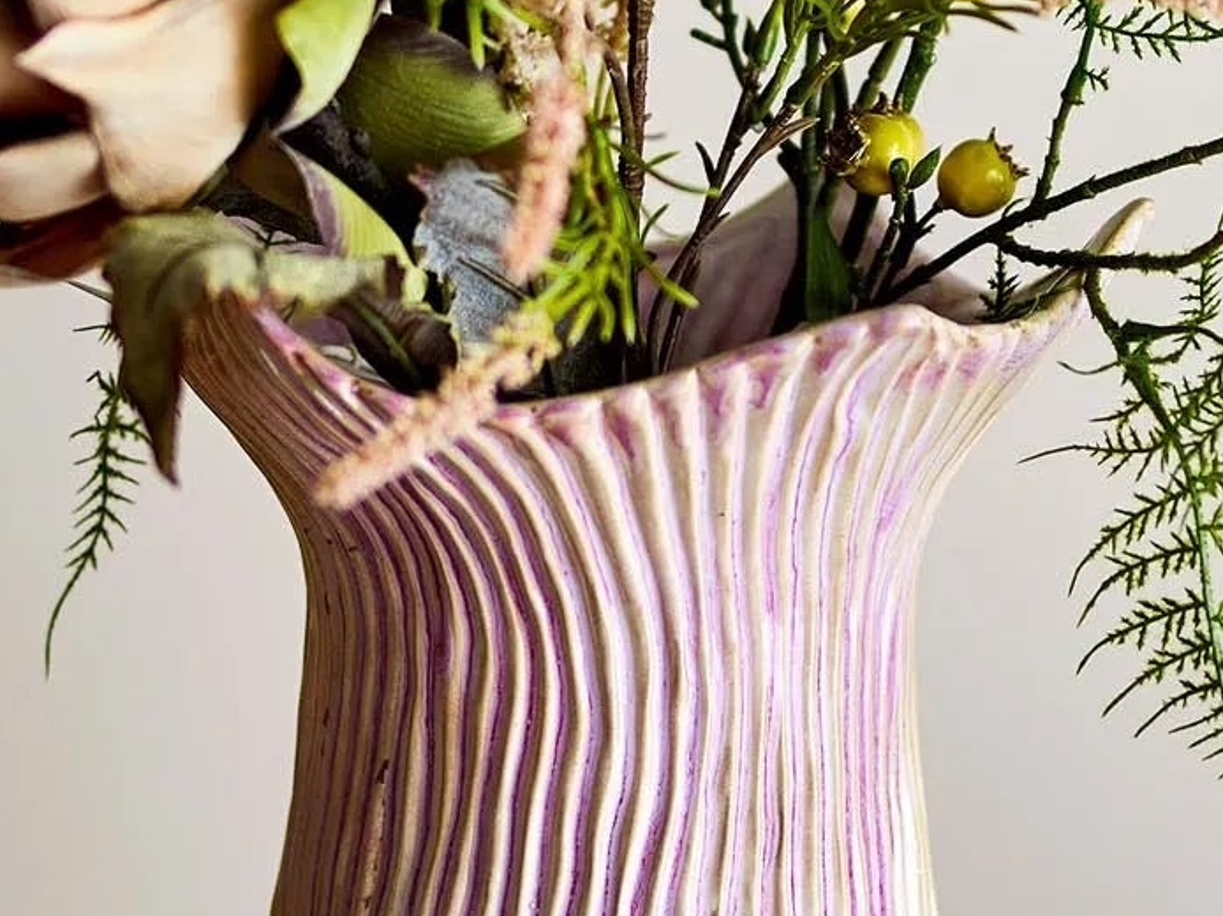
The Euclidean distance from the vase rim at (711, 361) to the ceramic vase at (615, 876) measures 12.1 centimeters.
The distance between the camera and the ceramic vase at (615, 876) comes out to 121.0 centimeters.
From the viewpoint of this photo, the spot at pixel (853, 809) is 124.1 centimeters away.
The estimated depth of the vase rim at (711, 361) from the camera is 118.9 centimeters.
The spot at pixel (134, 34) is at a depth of 110.0 centimeters.
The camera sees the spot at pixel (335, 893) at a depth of 123.8 centimeters.
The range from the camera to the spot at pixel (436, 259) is 118.7 centimeters.
